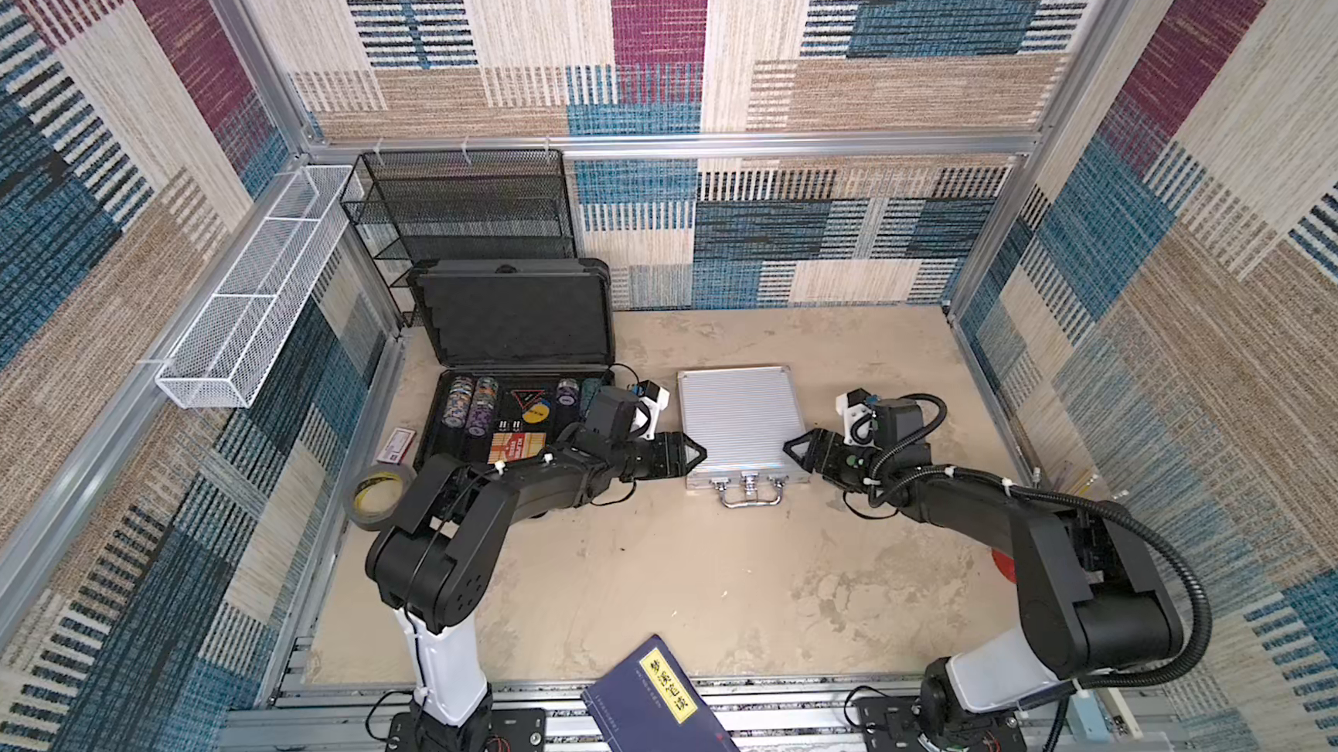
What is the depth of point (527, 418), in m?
1.041
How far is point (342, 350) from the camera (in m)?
1.083
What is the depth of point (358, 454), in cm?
107.5
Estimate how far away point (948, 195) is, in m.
1.070
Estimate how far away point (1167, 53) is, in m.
0.741
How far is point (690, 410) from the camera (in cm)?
101.5
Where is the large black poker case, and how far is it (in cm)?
(519, 350), 106.9 cm
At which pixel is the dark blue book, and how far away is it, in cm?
(658, 730), 75.6 cm
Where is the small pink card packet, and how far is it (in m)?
(398, 442), 1.027 m
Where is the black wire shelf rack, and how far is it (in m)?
(405, 212), 1.076 m
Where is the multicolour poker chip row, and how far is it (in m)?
(470, 399), 1.052 m
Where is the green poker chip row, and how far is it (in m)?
(590, 393), 1.054 m
